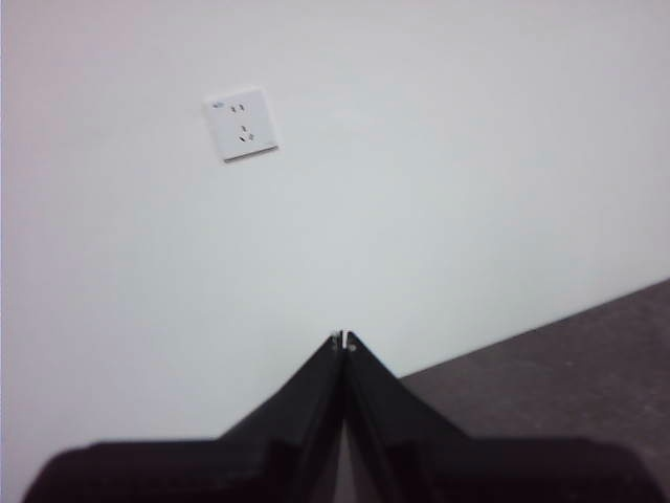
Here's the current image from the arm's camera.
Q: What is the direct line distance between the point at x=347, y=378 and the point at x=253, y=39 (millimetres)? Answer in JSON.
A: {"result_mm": 670}
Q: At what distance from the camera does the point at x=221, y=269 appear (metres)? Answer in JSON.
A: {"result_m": 0.756}
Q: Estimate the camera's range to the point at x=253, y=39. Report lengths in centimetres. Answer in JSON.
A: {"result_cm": 67.9}
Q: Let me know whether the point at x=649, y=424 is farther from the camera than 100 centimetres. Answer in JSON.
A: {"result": false}
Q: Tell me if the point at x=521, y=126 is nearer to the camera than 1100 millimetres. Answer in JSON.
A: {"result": true}
